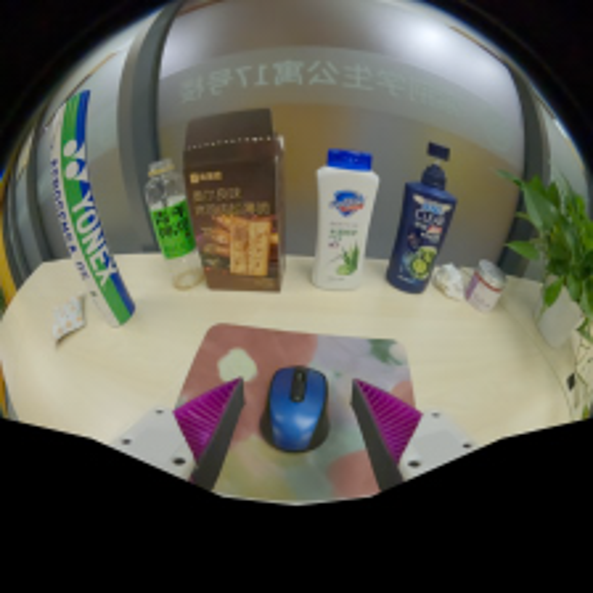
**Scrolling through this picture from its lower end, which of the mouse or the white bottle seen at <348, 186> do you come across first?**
the mouse

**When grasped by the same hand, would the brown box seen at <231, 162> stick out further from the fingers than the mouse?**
yes

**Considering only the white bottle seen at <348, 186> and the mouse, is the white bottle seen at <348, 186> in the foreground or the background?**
the background

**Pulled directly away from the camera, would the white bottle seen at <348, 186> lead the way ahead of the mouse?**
yes

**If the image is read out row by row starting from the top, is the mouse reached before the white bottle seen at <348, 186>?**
no

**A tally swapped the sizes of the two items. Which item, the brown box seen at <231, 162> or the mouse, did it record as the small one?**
the brown box

